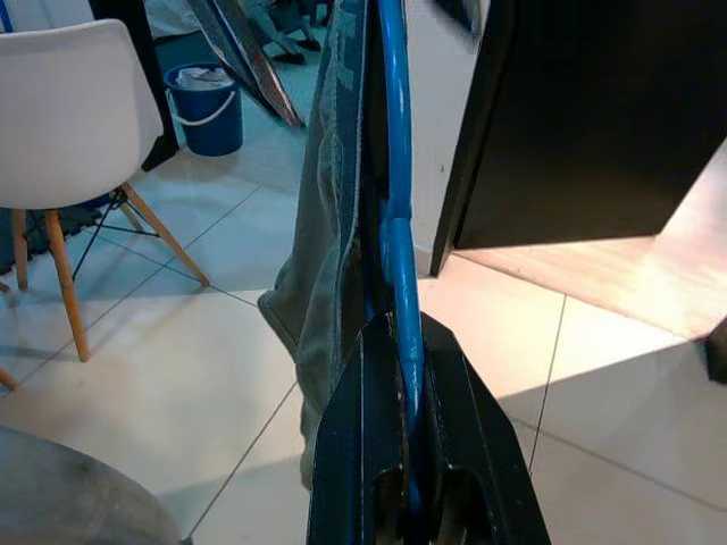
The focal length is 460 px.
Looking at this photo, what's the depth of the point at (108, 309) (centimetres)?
The point at (108, 309) sits about 120.5 cm away.

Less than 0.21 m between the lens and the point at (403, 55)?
Yes.

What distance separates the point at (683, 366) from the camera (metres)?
Depth: 1.102 m.

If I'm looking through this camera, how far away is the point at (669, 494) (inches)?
About 35.3 in from the camera.

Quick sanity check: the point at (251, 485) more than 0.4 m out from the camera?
Yes.

